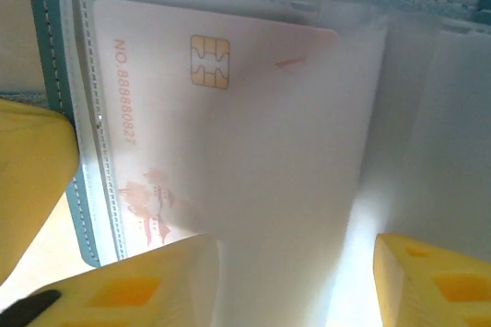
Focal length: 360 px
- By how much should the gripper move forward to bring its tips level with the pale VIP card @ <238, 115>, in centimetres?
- Something like 0.8 cm.
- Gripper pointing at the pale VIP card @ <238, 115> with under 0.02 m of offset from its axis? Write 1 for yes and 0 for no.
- 0
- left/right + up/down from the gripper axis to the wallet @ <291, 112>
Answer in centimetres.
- Move the gripper 0.1 cm left and 3.7 cm up.
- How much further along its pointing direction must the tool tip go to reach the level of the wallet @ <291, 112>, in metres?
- 0.006 m ahead.
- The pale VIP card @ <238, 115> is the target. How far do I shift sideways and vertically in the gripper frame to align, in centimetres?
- You'd move 1.4 cm left and 3.5 cm up.
